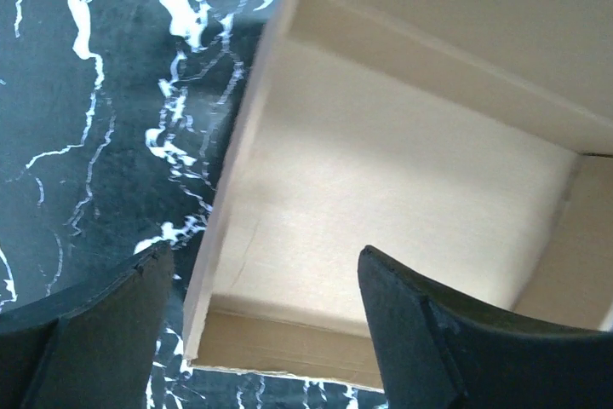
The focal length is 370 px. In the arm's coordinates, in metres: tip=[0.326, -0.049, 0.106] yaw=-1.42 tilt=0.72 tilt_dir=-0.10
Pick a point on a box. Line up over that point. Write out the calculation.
Box: at (435, 136)
Going straight down, the gripper lands at: (236, 210)
Offset right in the picture ≈ 0.136 m
Offset up in the picture ≈ 0.046 m
Picture right, in the arm's axes = (cos(yaw), sin(yaw)) = (cos(-1.42), sin(-1.42)) = (0.150, -0.989)
Picture up, in the arm's axes = (-sin(yaw), cos(yaw)) = (0.989, 0.150)
Move = offset right · picture right + offset up · picture up = 0.136 · (0.150, -0.989) + 0.046 · (0.989, 0.150) = (0.066, -0.128) m
New position = tip + move = (0.326, -0.049) + (0.066, -0.128) = (0.392, -0.177) m
Distance to move = √(0.066² + (-0.128)²) = 0.144 m
Lined up before moving (within 0.02 m)? 0.144 ≥ 0.02, so no
